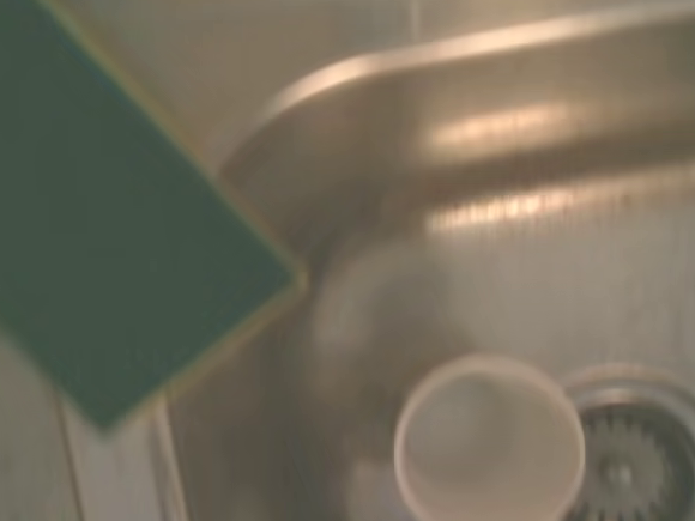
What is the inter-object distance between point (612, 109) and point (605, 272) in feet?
0.284

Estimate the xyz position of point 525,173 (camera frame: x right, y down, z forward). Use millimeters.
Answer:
(94, -46, 379)

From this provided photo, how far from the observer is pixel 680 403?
390 mm

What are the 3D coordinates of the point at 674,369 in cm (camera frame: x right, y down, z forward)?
(17.7, 5.9, 38.9)

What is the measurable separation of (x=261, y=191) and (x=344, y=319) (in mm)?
85

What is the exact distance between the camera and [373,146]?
353 millimetres

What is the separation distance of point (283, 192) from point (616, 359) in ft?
0.660

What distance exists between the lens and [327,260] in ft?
1.253

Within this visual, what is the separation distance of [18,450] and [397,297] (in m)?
0.216

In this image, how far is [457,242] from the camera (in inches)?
15.16

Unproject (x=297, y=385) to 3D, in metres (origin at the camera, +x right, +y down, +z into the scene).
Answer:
(-0.027, 0.067, 0.386)

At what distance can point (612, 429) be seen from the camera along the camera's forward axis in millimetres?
392

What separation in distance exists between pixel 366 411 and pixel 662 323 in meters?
0.167

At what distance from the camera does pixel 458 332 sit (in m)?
0.387

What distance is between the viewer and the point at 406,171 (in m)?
0.370

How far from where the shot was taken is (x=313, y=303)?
0.385 metres

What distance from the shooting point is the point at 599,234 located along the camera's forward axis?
1.266 ft

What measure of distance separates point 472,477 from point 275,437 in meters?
0.105
